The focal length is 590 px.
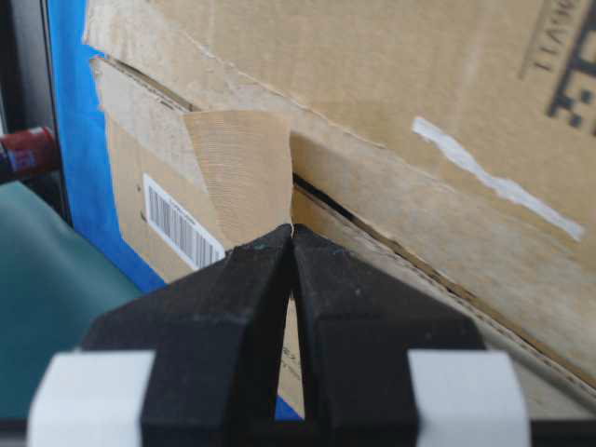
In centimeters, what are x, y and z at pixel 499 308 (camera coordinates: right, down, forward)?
(4.5, 1.9, 12.5)

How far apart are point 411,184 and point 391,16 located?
0.120 feet

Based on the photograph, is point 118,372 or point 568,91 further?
point 568,91

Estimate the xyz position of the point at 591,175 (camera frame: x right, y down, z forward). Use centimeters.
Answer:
(5.3, -0.8, 10.2)

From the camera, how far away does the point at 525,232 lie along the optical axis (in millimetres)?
115

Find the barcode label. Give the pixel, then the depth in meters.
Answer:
(182, 223), 0.230 meters

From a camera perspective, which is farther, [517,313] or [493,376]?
[517,313]

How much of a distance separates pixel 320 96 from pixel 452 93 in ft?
0.130

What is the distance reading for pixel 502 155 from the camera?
4.49 inches

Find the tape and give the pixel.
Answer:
(240, 172)

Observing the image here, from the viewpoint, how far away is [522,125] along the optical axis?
10.9 cm

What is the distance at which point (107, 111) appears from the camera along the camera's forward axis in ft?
0.821

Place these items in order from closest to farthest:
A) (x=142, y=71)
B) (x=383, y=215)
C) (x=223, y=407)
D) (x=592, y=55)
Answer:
(x=223, y=407) → (x=592, y=55) → (x=383, y=215) → (x=142, y=71)

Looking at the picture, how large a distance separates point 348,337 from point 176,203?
0.167 meters

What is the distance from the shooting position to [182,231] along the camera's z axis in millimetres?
231

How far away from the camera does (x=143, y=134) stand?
0.758 feet

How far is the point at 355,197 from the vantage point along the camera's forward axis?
0.150m

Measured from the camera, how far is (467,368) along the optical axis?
0.066m

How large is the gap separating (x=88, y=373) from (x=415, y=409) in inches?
1.38
